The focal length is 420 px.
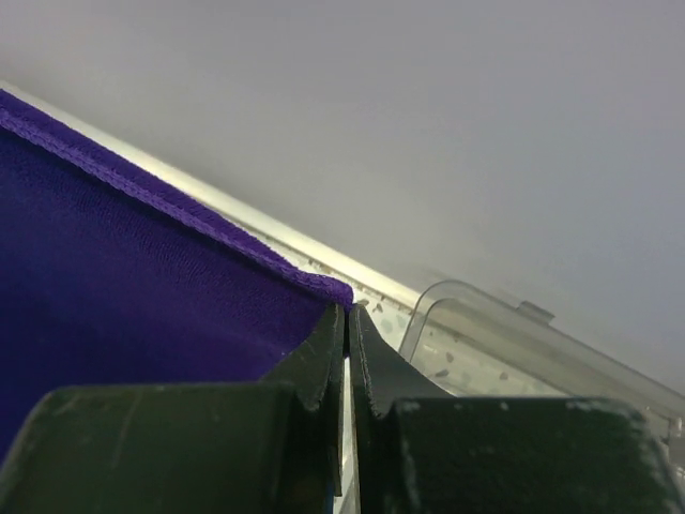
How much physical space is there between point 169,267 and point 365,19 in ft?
0.57

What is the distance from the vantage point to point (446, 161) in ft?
0.96

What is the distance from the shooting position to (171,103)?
0.36 metres

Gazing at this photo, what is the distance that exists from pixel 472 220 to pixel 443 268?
0.09m

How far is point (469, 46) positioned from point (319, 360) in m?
0.20

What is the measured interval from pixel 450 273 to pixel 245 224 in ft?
0.71

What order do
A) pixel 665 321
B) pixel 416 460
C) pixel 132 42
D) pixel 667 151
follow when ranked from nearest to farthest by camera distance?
pixel 416 460
pixel 667 151
pixel 132 42
pixel 665 321

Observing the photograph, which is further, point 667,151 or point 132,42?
point 132,42

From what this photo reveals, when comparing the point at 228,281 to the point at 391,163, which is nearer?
the point at 228,281

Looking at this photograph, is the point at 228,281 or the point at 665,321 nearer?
the point at 228,281

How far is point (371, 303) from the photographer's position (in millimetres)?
448

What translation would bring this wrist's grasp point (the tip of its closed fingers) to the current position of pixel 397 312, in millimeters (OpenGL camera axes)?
(51, -34, -304)

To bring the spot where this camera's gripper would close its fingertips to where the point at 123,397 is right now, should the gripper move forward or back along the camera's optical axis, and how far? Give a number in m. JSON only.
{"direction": "back", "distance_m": 0.116}

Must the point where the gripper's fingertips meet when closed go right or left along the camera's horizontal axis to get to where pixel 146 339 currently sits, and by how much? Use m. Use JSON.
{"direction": "left", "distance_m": 0.078}

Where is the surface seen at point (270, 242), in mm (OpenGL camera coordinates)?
(-85, 22, -443)

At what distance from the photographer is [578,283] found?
13.72 inches

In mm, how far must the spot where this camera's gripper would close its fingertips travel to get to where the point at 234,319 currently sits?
41

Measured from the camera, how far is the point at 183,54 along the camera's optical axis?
306 millimetres

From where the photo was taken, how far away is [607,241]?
0.976ft

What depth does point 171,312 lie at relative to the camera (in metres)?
0.15

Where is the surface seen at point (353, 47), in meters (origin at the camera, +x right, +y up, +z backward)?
(0.002, 0.127, -0.247)

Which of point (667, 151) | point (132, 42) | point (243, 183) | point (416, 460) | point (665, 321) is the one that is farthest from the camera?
point (243, 183)

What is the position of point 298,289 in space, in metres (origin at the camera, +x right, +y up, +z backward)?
(-0.018, -0.009, -0.146)

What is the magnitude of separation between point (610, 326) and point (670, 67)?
25.4 centimetres

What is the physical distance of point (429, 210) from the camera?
1.139 ft

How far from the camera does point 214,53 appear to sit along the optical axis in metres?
0.29

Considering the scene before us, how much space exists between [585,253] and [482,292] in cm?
9.7
